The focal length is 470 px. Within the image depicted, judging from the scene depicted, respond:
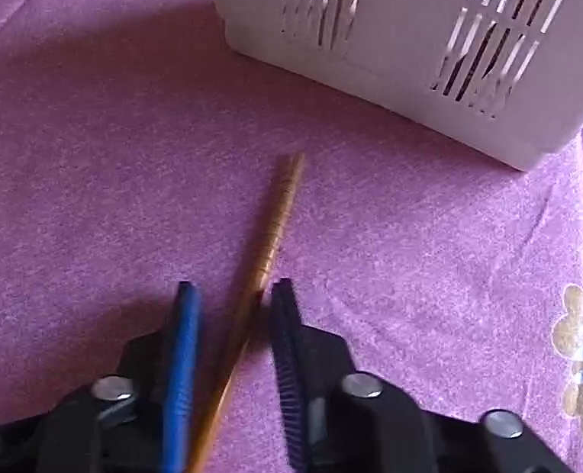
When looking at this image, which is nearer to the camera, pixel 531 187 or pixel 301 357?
pixel 301 357

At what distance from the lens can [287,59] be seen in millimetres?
163

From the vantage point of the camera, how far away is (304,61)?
0.160 m

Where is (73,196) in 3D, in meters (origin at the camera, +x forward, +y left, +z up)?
(0.142, 0.071, 0.012)

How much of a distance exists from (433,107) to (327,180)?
0.147ft

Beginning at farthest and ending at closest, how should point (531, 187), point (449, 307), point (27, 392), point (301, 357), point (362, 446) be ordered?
point (531, 187), point (449, 307), point (27, 392), point (301, 357), point (362, 446)

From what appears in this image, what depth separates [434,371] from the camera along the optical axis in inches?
5.05

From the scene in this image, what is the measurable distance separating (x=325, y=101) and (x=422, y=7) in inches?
2.20

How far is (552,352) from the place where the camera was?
5.21 inches

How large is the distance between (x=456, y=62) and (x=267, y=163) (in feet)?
0.226

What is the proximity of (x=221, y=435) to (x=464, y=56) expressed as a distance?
12.7cm

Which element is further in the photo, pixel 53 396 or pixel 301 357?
pixel 53 396

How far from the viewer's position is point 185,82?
165mm

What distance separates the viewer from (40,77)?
0.531ft

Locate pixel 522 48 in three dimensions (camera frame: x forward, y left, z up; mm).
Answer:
(113, -67, 50)

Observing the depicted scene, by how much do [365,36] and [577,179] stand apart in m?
0.102

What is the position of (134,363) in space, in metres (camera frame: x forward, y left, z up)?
(0.088, 0.030, -0.026)

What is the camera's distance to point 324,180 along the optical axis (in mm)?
151

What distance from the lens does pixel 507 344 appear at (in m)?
0.133

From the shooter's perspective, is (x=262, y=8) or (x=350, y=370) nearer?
(x=350, y=370)

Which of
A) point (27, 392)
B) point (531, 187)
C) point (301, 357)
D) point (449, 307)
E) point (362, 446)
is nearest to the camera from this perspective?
point (362, 446)

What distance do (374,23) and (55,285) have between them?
0.412ft

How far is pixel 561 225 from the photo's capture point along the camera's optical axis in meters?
0.151
